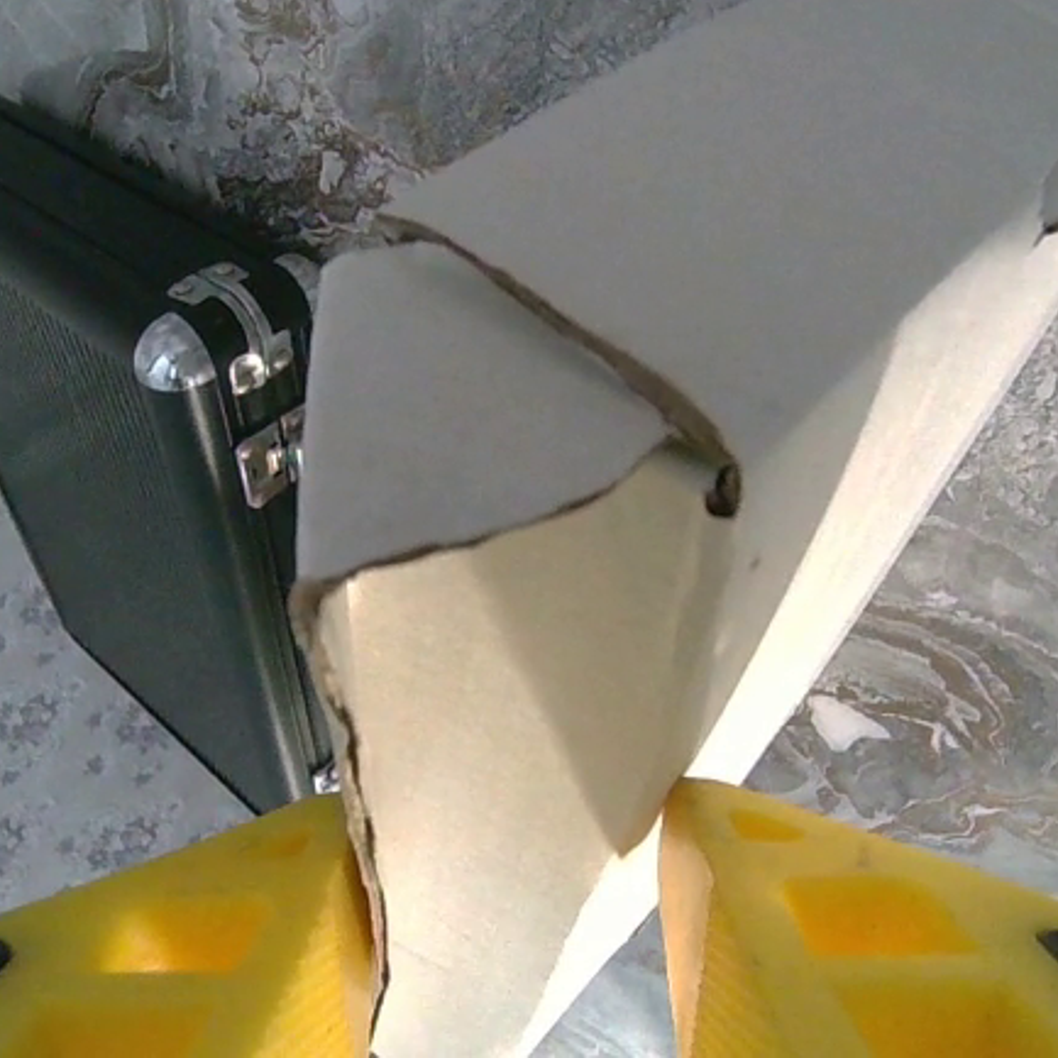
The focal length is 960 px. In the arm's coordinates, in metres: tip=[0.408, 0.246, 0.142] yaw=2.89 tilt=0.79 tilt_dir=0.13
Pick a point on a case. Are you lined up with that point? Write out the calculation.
Case: at (47, 375)
Going straight down, the gripper lands at: (524, 833)
Error right in the image ≈ -0.259 m
Error up in the image ≈ -0.089 m (measured in the arm's xy plane; from this camera angle, the point appears above the landing spot)
Image right, in the arm's axes = (cos(yaw), sin(yaw)) = (cos(2.89), sin(2.89)) = (-0.969, 0.249)
Image up, in the arm's axes = (-sin(yaw), cos(yaw)) = (-0.249, -0.969)
Move = error right × image right + error up × image up = -0.259 × (-0.969, 0.249) + (-0.089) × (-0.249, -0.969) = (0.273, 0.022) m
New position = tip + move = (0.408, 0.246) + (0.273, 0.022) = (0.681, 0.268) m
Distance to move = √(0.273² + 0.022²) = 0.274 m
Lined up (within 0.02 m)? 0.274 ≥ 0.02, so no
